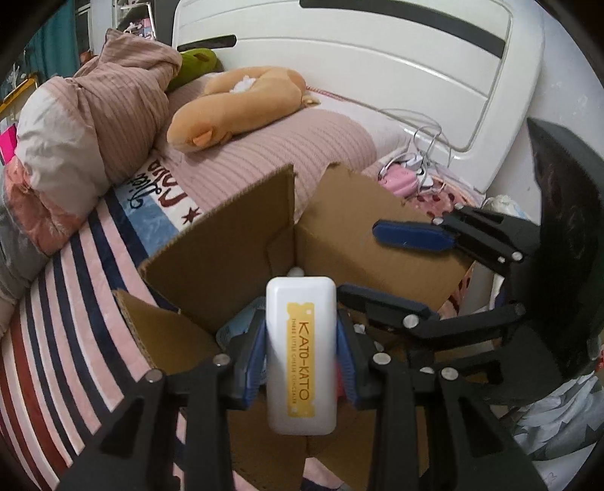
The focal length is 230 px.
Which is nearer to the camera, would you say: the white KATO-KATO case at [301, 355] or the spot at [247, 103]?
The white KATO-KATO case at [301, 355]
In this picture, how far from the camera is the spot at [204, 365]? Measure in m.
0.073 meters
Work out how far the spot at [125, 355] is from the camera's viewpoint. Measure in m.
0.225 meters
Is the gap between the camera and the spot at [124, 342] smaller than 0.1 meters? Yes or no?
No
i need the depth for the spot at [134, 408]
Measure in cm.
4.8 centimeters
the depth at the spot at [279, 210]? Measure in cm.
18.4 centimeters
